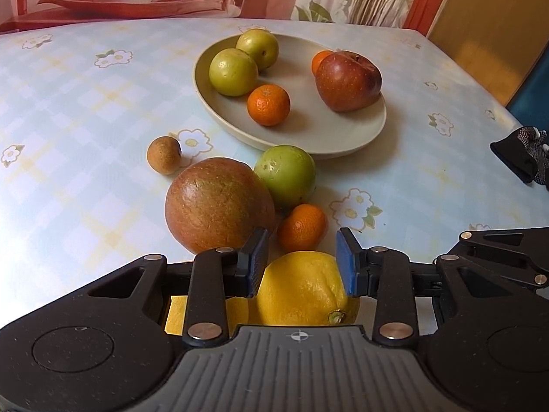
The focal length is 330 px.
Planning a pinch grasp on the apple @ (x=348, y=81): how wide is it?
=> Just about 6.5 centimeters.
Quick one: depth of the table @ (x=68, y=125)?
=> The table @ (x=68, y=125) sits about 23.2 centimeters away.
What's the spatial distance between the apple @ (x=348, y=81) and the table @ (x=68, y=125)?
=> Around 25.7 centimeters, point to point.
